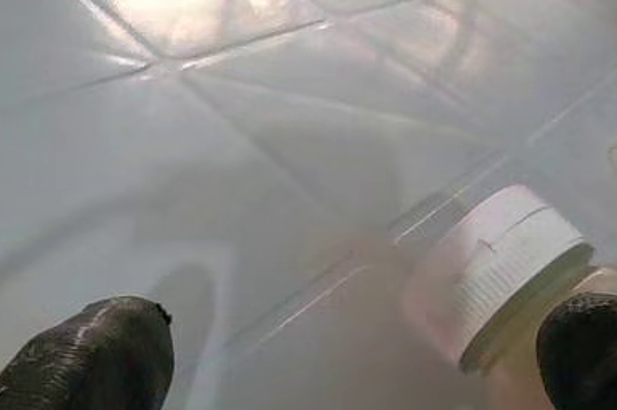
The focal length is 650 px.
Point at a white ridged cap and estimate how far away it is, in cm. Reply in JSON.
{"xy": [510, 241], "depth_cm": 12.5}
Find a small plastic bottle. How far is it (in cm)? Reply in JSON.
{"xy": [481, 293], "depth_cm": 12.3}
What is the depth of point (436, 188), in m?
0.218
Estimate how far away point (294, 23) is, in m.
0.285
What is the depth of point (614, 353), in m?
0.087
